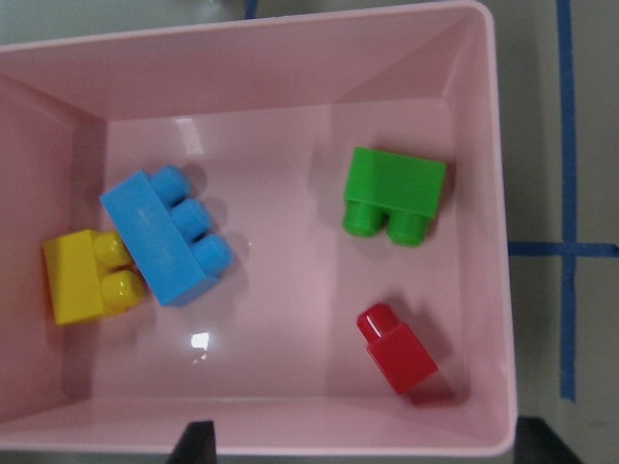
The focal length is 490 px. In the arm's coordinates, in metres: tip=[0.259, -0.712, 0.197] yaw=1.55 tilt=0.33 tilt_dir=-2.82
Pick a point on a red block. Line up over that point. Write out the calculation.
Red block: pixel (402, 358)
Spot straight below the gripper: (376, 387)
Error right in the picture ≈ 0.019 m
Error up in the picture ≈ 0.020 m
Picture right, in the arm's axes = (cos(yaw), sin(yaw)) = (cos(1.55), sin(1.55)) = (0.021, 1.000)
Picture up, in the arm's axes = (-sin(yaw), cos(yaw)) = (-1.000, 0.021)
Move = error right · picture right + error up · picture up = 0.019 · (0.021, 1.000) + 0.020 · (-1.000, 0.021) = (-0.020, 0.019) m
Goal = tip + move = (0.259, -0.712) + (-0.020, 0.019) = (0.239, -0.693) m
Length of the move = √((-0.020)² + 0.019²) = 0.028 m
Lined up before moving (within 0.02 m)? 0.028 ≥ 0.02, so no
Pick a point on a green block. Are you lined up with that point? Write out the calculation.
Green block: pixel (393, 185)
Spot straight below the gripper: (376, 387)
Error right in the picture ≈ 0.018 m
Error up in the picture ≈ 0.134 m
Picture right, in the arm's axes = (cos(yaw), sin(yaw)) = (cos(1.55), sin(1.55)) = (0.021, 1.000)
Picture up, in the arm's axes = (-sin(yaw), cos(yaw)) = (-1.000, 0.021)
Move = error right · picture right + error up · picture up = 0.018 · (0.021, 1.000) + 0.134 · (-1.000, 0.021) = (-0.134, 0.021) m
Goal = tip + move = (0.259, -0.712) + (-0.134, 0.021) = (0.125, -0.691) m
Length of the move = √((-0.134)² + 0.021²) = 0.136 m
Lined up (within 0.02 m)? 0.136 ≥ 0.02, so no
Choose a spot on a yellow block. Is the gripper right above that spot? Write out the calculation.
Yellow block: pixel (89, 285)
Spot straight below the gripper: (376, 387)
Error right in the picture ≈ -0.201 m
Error up in the picture ≈ 0.076 m
Picture right, in the arm's axes = (cos(yaw), sin(yaw)) = (cos(1.55), sin(1.55)) = (0.021, 1.000)
Picture up, in the arm's axes = (-sin(yaw), cos(yaw)) = (-1.000, 0.021)
Move = error right · picture right + error up · picture up = -0.201 · (0.021, 1.000) + 0.076 · (-1.000, 0.021) = (-0.080, -0.199) m
Goal = tip + move = (0.259, -0.712) + (-0.080, -0.199) = (0.179, -0.911) m
Length of the move = √((-0.080)² + (-0.199)²) = 0.214 m
Lined up (within 0.02 m)? 0.214 ≥ 0.02, so no
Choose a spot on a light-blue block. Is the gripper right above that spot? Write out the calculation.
Light-blue block: pixel (162, 226)
Spot straight below the gripper: (376, 387)
Error right in the picture ≈ -0.144 m
Error up in the picture ≈ 0.115 m
Picture right, in the arm's axes = (cos(yaw), sin(yaw)) = (cos(1.55), sin(1.55)) = (0.021, 1.000)
Picture up, in the arm's axes = (-sin(yaw), cos(yaw)) = (-1.000, 0.021)
Move = error right · picture right + error up · picture up = -0.144 · (0.021, 1.000) + 0.115 · (-1.000, 0.021) = (-0.118, -0.142) m
Goal = tip + move = (0.259, -0.712) + (-0.118, -0.142) = (0.141, -0.854) m
Length of the move = √((-0.118)² + (-0.142)²) = 0.185 m
Lined up (within 0.02 m)? 0.185 ≥ 0.02, so no
